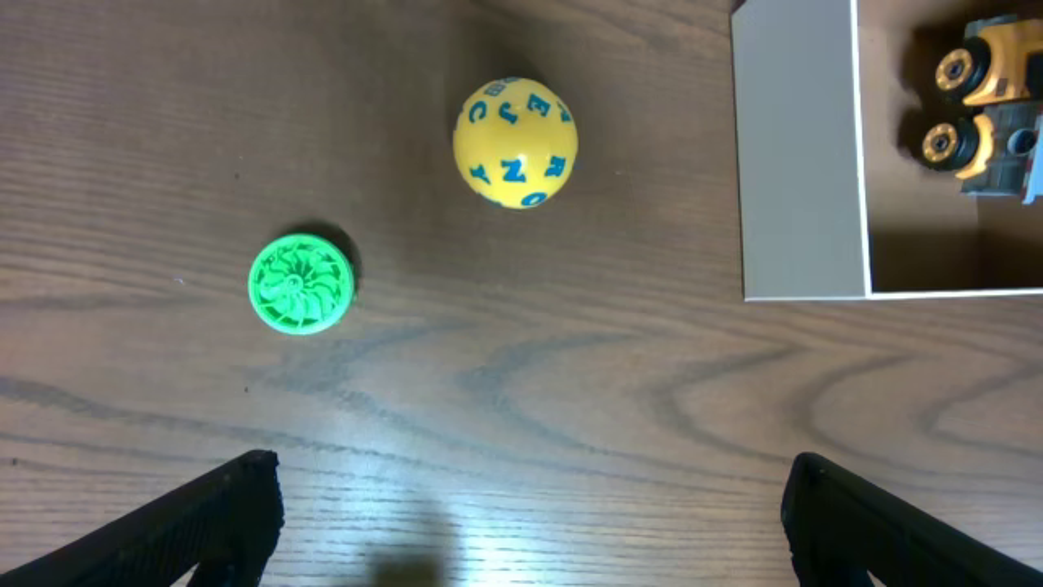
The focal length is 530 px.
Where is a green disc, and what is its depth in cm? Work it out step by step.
Location: (302, 276)
Endpoints: (253, 308), (348, 260)
Size in the image = √((348 − 253)² + (308 − 260)²) = 106 px
Physical size ≈ 5.3 cm
Depth = focal length × physical size / size in the image = 530 × 5.3 / 106 = 26.5 cm
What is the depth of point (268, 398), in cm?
29.0
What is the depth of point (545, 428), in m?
0.315
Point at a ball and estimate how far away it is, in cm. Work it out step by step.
Location: (515, 139)
Endpoints: (490, 200), (540, 83)
Size in the image = √((540 − 490)² + (200 − 83)²) = 127 px
Physical size ≈ 6.2 cm
Depth = focal length × physical size / size in the image = 530 × 6.2 / 127 = 25.9 cm
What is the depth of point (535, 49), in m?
0.318
